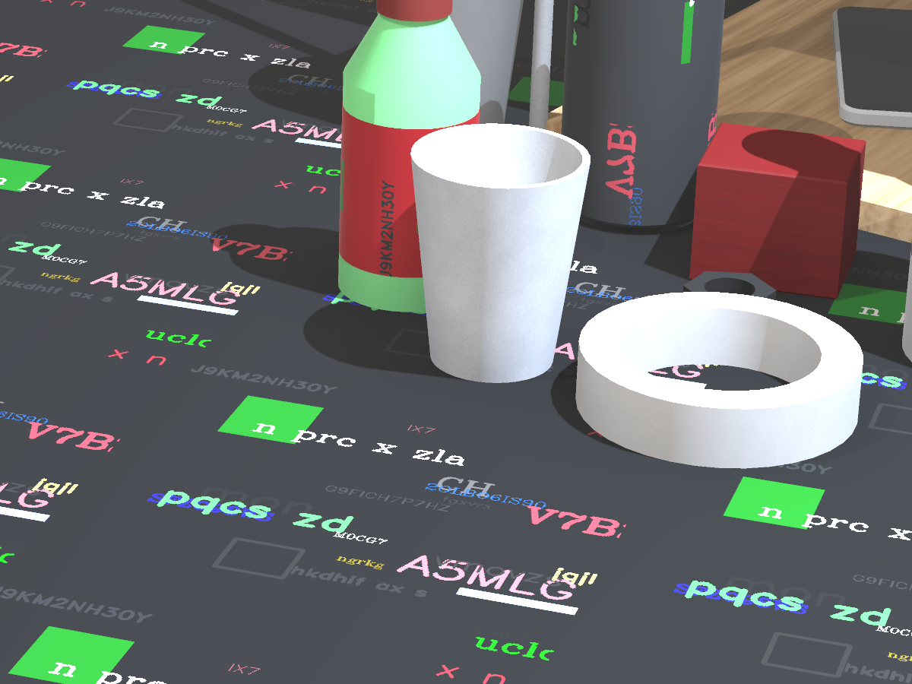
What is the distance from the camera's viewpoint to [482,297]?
1.30 metres

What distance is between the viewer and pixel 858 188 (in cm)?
142.5

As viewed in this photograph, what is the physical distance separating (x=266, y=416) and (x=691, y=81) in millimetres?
266

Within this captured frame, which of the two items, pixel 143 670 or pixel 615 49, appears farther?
pixel 615 49

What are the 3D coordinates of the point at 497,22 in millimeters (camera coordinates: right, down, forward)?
(18, -141, 1521)

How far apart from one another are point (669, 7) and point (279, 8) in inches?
13.65

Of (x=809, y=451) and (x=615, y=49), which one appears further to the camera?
(x=615, y=49)

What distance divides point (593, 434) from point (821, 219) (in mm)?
170

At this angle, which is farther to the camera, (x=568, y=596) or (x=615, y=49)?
(x=615, y=49)

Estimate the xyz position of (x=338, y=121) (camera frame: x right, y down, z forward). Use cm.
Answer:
(-5.4, -10.1, 157.3)

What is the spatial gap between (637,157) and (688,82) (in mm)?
38

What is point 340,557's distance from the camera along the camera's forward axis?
46.62 inches

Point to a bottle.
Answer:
[381, 129]

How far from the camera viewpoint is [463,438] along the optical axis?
4.180ft

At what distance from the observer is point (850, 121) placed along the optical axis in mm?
1553

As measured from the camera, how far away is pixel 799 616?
115.7 centimetres

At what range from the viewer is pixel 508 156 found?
1.34 m

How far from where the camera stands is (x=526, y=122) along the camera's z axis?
1.58 metres
